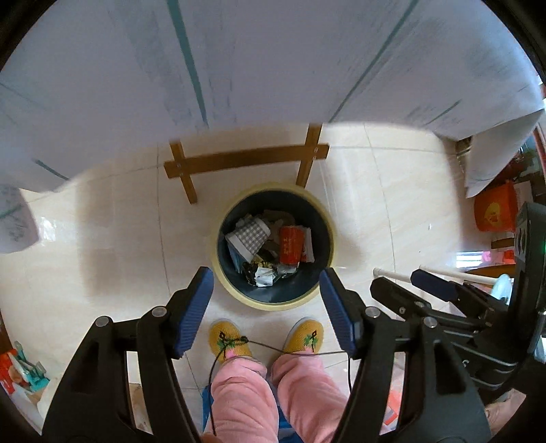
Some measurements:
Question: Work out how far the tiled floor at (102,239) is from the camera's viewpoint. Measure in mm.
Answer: About 581 mm.

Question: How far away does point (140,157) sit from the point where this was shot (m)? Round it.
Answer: About 0.63 m from the camera.

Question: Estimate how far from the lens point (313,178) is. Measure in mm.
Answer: Depth: 684 mm.

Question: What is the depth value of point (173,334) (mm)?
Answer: Estimated at 67 mm.

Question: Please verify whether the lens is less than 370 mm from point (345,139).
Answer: no

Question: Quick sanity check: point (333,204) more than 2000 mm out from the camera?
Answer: no

